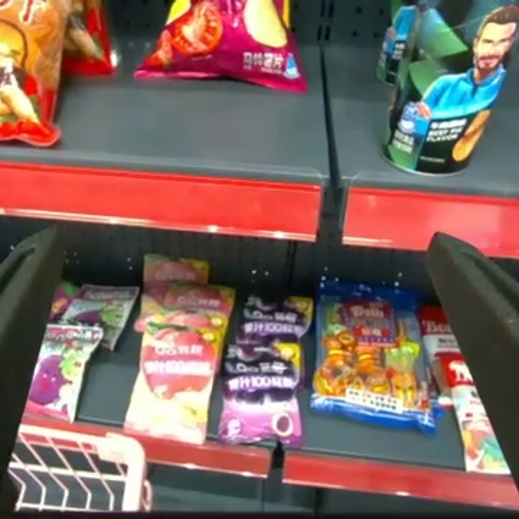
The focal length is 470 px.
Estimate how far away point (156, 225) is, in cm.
35.2
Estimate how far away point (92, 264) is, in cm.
82.9
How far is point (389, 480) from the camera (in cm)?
60.4
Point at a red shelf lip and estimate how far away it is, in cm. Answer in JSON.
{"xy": [144, 199], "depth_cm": 34.7}
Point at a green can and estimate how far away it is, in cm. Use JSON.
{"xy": [464, 35], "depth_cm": 27.0}
